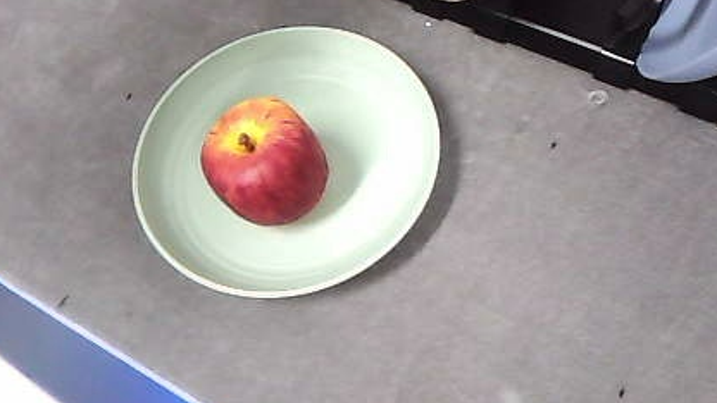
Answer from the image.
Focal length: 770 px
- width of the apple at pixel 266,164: 3.0 inches.
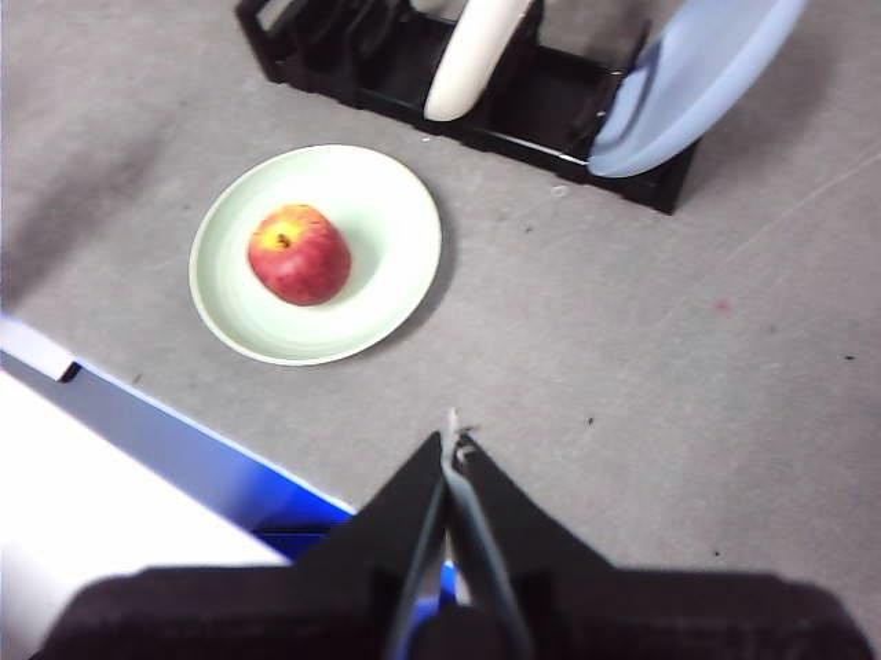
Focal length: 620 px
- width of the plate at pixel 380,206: 8.0 inches.
